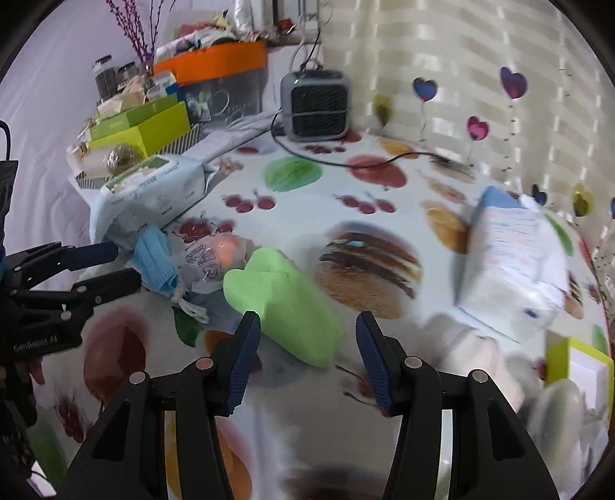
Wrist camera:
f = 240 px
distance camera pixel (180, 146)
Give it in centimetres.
approx. 38.8 centimetres

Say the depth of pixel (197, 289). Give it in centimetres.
approx. 15.6 centimetres

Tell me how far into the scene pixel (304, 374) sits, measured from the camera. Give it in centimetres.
approx. 14.3 centimetres

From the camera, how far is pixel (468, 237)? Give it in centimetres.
approx. 22.3 centimetres

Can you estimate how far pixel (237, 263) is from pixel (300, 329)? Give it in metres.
approx. 0.066 metres

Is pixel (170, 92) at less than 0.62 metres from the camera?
yep

